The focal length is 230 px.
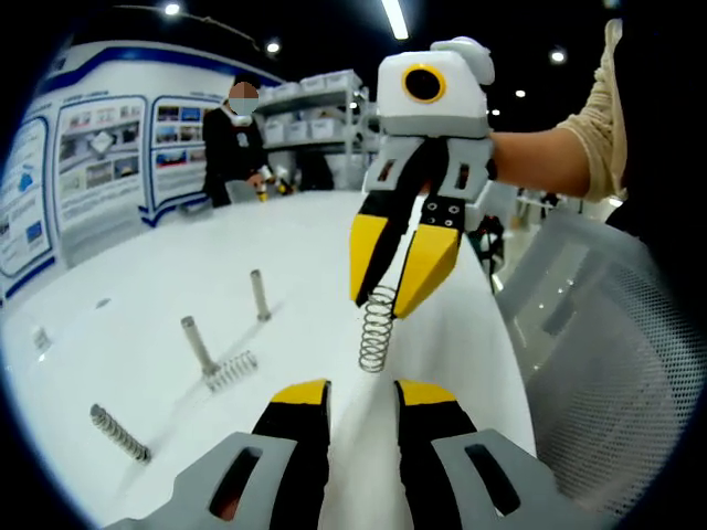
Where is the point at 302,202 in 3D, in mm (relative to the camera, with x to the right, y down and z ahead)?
(-271, -334, 1100)

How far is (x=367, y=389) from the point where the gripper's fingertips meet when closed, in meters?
0.063

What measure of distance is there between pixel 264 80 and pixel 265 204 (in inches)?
107.27

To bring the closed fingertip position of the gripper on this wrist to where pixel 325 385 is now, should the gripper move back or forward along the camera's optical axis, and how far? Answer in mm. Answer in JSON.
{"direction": "back", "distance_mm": 19}

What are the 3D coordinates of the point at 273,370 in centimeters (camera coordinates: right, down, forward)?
(-7.2, 8.6, 18.0)

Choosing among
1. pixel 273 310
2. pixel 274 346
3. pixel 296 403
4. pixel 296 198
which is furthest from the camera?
pixel 296 198

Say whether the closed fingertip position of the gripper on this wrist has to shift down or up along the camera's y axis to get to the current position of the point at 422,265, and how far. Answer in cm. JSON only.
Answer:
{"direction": "up", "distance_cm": 6.1}

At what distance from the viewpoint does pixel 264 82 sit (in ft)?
7.447

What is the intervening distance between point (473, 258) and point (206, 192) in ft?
4.943

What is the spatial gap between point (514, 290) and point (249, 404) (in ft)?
1.086

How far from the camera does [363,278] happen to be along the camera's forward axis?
113 mm

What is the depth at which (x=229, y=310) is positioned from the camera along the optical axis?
0.842ft

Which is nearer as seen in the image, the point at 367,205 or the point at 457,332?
the point at 367,205

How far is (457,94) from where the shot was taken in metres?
0.103

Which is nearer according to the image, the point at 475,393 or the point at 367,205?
the point at 367,205

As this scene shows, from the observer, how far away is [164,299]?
26.2cm

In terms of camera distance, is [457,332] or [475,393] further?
[457,332]

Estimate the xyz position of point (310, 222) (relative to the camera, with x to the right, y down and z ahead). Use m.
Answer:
(-0.139, -0.144, 0.686)

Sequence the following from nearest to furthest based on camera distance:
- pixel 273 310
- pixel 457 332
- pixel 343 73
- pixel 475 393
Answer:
pixel 475 393 → pixel 457 332 → pixel 273 310 → pixel 343 73

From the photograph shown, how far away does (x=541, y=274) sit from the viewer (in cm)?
22.8

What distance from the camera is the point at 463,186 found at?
0.123 m

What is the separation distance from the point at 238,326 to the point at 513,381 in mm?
284

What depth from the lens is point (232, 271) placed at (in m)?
0.362

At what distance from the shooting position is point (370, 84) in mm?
3451

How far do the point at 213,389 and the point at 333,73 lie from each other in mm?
2717

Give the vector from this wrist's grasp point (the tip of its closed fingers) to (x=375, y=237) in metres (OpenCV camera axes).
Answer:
(0.005, -0.075, 0.001)

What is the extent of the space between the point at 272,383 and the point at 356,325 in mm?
110
